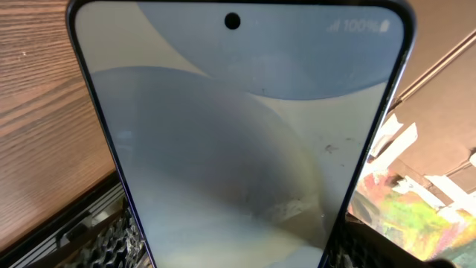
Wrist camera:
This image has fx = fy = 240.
Am I, at my fingertips, closer than 12 cm to the phone at (242, 86)? Answer yes or no.
Yes

